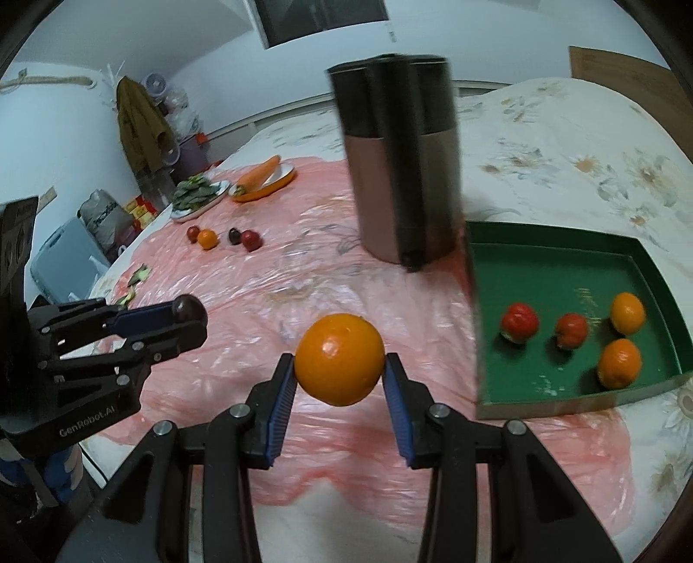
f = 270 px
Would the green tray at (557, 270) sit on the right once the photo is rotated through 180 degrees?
no
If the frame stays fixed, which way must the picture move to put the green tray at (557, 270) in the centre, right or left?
left
